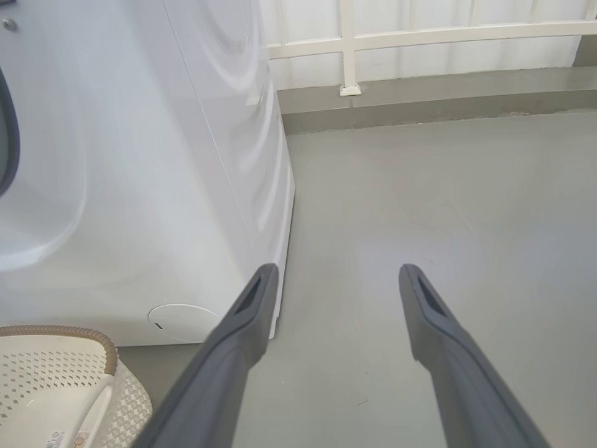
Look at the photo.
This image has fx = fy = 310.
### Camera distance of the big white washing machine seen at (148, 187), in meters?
0.264

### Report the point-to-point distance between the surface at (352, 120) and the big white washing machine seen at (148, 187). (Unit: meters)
0.747

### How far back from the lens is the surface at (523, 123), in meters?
0.789

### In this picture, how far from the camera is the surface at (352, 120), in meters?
0.896

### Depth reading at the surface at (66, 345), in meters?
0.394

